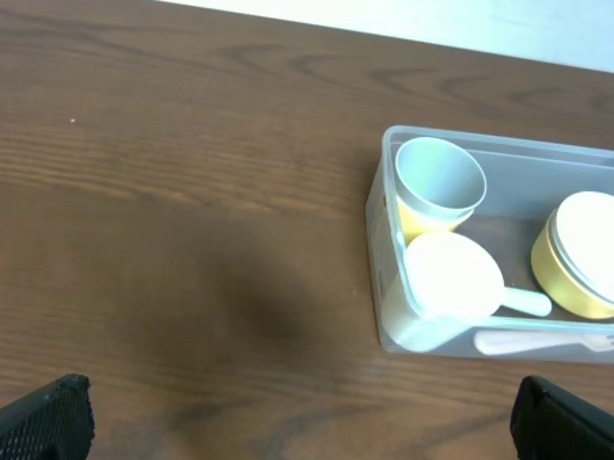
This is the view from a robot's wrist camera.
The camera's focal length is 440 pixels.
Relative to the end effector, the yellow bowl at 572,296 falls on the right.
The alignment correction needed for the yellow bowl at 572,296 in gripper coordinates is 10 in right and 6 in down.
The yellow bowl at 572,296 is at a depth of 15 in.
